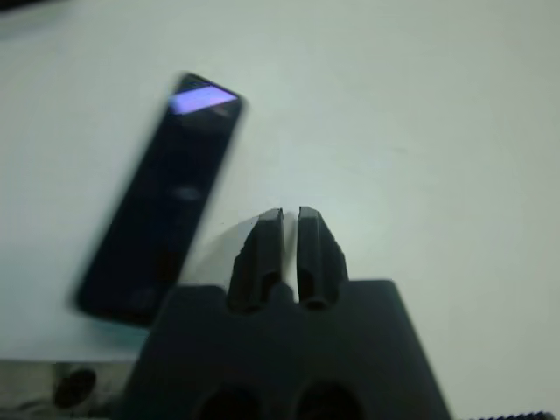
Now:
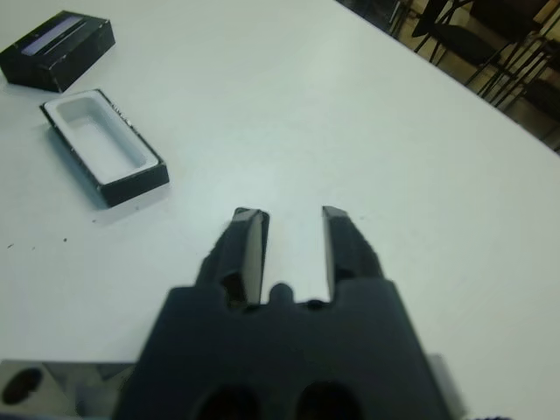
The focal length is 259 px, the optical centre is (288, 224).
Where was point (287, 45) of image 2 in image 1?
out of view
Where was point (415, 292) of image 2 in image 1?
[442, 277]
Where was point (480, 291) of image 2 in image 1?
[521, 289]
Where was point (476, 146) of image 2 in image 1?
out of view
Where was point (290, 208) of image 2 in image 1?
[292, 101]
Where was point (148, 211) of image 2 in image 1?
[20, 44]
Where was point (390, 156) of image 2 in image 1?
[468, 57]
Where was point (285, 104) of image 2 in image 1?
out of view
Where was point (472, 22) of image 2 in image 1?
out of view
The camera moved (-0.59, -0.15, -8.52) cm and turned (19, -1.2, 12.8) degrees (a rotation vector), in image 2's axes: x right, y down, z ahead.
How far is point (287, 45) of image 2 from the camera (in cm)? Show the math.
In image 1: out of view, so can't triangulate
Estimated depth: about 39.4 cm
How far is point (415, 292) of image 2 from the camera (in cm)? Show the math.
In image 1: (442, 277)
Lens distortion: small
Without the rotation = (442, 277) rotated by (-19, 1.2, -12.8) degrees = (486, 334)
Shift in x = 486 - 415 = 71 px
Pixels from centre = 486 - 288 = 198 px
Depth = (focal length * move right - pixels from centre * move ahead) / shift = (259 * (-0.59) - 198 * (-8.52)) / 71 = (-152.81 - (-1686.96)) / 71 = 1534.15 / 71 = 21.6 cm
